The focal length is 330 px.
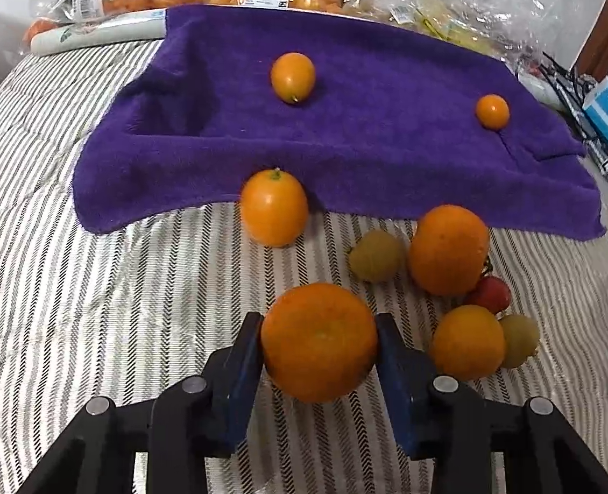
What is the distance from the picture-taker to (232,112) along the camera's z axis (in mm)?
208

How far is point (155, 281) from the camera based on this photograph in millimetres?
145

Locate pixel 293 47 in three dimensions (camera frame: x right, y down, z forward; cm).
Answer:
(-1.1, -18.1, 26.1)

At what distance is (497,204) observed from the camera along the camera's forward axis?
0.585ft

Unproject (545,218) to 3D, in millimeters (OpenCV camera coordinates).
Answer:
(171, -19, 189)

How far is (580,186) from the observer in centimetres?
17.9

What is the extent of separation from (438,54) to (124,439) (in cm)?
37.8

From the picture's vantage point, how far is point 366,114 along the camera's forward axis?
226mm

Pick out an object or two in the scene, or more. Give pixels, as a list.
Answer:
- purple towel [367, 144]

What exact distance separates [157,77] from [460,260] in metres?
0.18

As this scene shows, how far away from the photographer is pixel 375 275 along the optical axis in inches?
5.90

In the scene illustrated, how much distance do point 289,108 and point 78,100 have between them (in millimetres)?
182

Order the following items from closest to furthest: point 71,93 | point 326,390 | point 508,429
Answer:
point 508,429
point 326,390
point 71,93

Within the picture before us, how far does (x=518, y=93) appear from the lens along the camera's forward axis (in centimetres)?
26.1

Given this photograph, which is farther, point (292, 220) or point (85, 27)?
point (85, 27)

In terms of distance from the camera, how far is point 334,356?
0.09 m

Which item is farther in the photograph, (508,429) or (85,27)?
(85,27)

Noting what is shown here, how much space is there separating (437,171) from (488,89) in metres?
0.22
